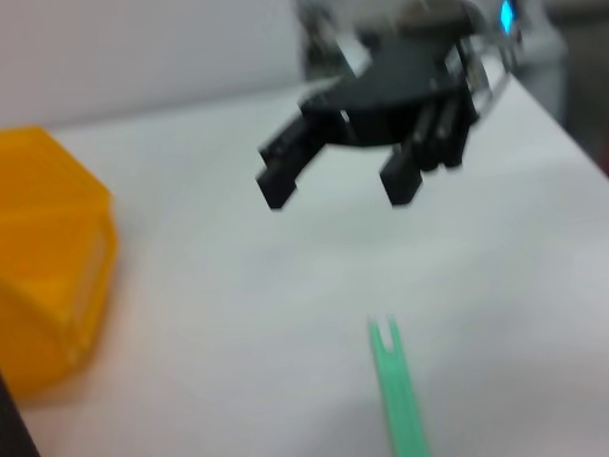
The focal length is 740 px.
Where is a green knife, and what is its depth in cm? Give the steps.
Pixel: (401, 398)
Edge pixels: (383, 399), (415, 392)
Apparent size = sqrt((415 - 383)**2 + (399 - 392)**2) = 33 px
Real size ~ 1.7 cm
Depth = focal length * real size / apparent size = 740 * 1.7 / 33 = 38.1 cm
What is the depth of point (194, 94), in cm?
79.6
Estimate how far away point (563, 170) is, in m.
0.551
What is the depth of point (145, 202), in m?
0.617
